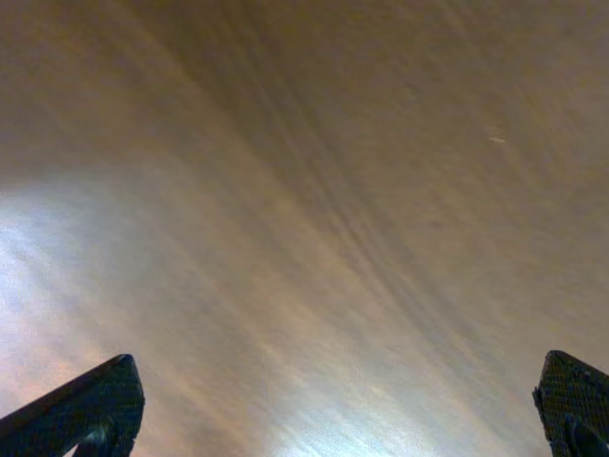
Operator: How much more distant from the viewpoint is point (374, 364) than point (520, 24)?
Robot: 5.1 centimeters
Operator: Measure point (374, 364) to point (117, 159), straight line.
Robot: 26.3 centimeters
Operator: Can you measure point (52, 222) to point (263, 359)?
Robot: 19.9 centimeters
